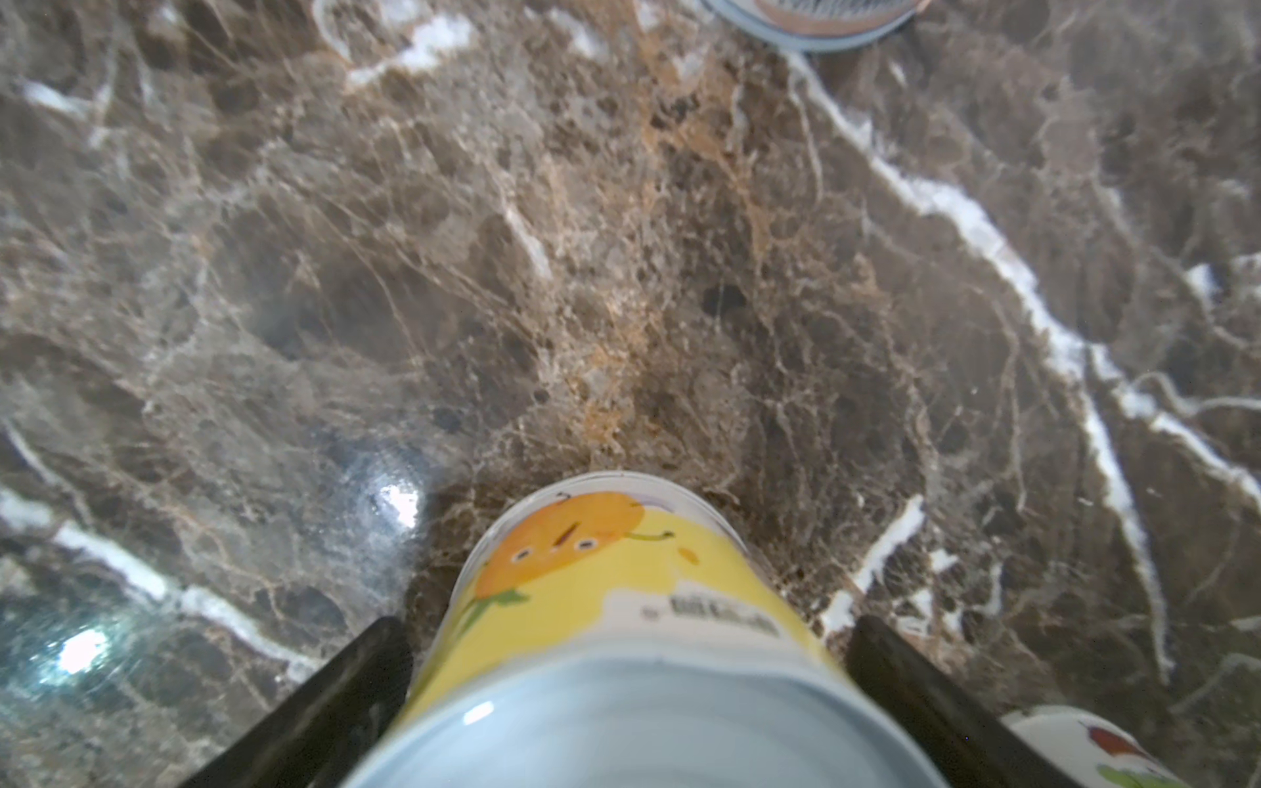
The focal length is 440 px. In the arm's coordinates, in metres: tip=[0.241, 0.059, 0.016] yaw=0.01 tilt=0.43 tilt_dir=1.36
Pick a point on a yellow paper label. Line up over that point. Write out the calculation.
Yellow paper label: at (615, 599)
Where the gripper would land: (616, 621)
Offset right in the image ≈ -0.006 m
Offset up in the image ≈ 0.031 m
Image right, in the arm's axes = (cos(yaw), sin(yaw)) = (cos(0.01), sin(0.01)) = (1.000, 0.010)
Image up, in the arm's axes = (-sin(yaw), cos(yaw)) = (-0.010, 1.000)
Move = offset right * image right + offset up * image up = -0.006 * (1.000, 0.010) + 0.031 * (-0.010, 1.000) = (-0.006, 0.031) m
New position = tip + move = (0.241, 0.059) + (-0.006, 0.031) = (0.235, 0.090) m
Length of the move = sqrt((-0.006)^2 + 0.031^2) = 0.032 m
Lined up before the move (within 0.02 m)? 0.032 >= 0.02, so no
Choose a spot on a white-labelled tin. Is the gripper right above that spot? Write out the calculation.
White-labelled tin: at (1091, 750)
Where the gripper would land: (616, 621)
Offset right in the image ≈ 0.113 m
Offset up in the image ≈ -0.029 m
Image right, in the arm's axes = (cos(yaw), sin(yaw)) = (cos(0.01), sin(0.01)) = (1.000, 0.010)
Image up, in the arm's axes = (-sin(yaw), cos(yaw)) = (-0.010, 1.000)
Move = offset right * image right + offset up * image up = 0.113 * (1.000, 0.010) + (-0.029) * (-0.010, 1.000) = (0.113, -0.028) m
New position = tip + move = (0.241, 0.059) + (0.113, -0.028) = (0.354, 0.031) m
Length of the move = sqrt(0.113^2 + (-0.028)^2) = 0.116 m
Lined up (within 0.02 m)? 0.116 >= 0.02, so no
